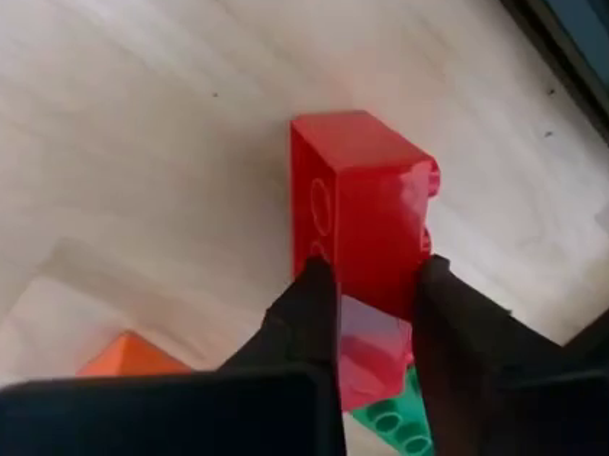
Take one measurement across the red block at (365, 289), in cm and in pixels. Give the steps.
Actual size ~ 6.7 cm
Opposite edges: (365, 112), (365, 403)
Size in pixels = 403 - 112 = 291 px
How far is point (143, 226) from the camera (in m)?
0.115
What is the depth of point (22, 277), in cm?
11.5
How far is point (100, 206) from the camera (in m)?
0.110
